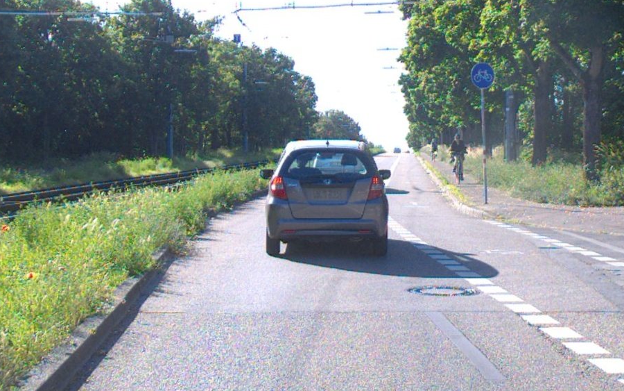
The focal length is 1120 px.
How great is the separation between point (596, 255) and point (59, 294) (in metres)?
8.72

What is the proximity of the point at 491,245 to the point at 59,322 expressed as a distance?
31.0 ft

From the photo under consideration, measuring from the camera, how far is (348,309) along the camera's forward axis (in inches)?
402

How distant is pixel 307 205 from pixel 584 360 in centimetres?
682

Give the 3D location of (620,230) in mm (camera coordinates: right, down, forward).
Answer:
(5518, 595, 19784)

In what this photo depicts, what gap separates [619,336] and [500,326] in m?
1.01

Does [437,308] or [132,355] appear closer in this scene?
[132,355]

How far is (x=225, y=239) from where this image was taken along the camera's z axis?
56.8 ft

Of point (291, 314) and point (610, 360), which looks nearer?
point (610, 360)

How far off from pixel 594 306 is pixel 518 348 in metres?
2.47

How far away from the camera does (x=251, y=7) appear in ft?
159

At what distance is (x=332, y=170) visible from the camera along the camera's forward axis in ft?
46.8

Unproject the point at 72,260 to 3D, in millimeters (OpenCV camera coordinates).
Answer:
(-2343, 603, 11202)

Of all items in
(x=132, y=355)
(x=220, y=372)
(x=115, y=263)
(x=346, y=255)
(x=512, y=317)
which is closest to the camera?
(x=220, y=372)

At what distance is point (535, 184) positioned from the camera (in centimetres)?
2784

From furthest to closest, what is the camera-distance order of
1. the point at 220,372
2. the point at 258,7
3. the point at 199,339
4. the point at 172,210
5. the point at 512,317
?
the point at 258,7 → the point at 172,210 → the point at 512,317 → the point at 199,339 → the point at 220,372

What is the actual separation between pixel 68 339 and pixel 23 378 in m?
1.48

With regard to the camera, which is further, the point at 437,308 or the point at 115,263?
the point at 115,263

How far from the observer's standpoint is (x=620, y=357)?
7.83 meters

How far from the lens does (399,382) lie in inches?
282

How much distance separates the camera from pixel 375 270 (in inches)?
516

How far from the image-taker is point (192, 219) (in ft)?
62.4

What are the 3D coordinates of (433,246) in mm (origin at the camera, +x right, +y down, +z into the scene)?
(1773, 700, 16286)
